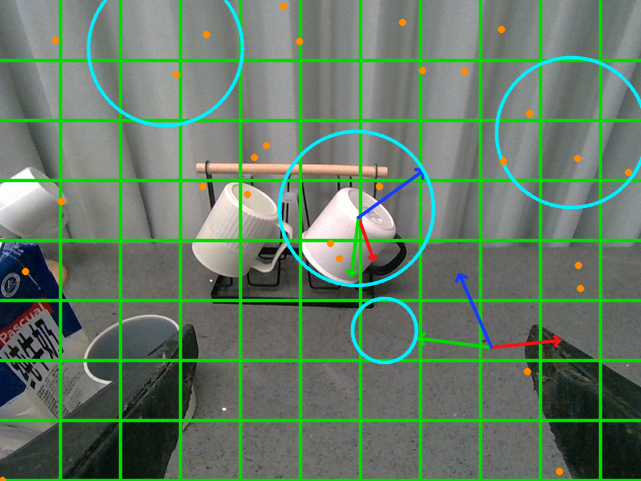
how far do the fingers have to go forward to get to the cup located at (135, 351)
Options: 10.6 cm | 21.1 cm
21.1 cm
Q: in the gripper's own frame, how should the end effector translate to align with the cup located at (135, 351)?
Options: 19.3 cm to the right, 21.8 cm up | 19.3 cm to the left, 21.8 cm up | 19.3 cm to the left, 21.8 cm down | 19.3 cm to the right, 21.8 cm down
19.3 cm to the left, 21.8 cm down
